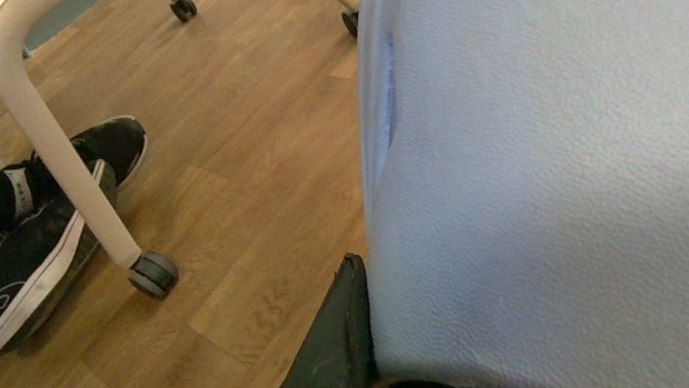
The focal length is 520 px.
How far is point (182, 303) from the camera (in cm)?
67.3
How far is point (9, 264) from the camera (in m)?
0.652
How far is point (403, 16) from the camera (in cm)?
7.8
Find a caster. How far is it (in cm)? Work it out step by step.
Position in the image: (153, 276)
Endpoints: (136, 263), (171, 286)
Apparent size = sqrt((171 - 136)^2 + (286 - 263)^2) = 42 px
True size: about 5.5 cm
Distance = focal length * true size / apparent size = 520 * 5.5 / 42 = 68.1 cm
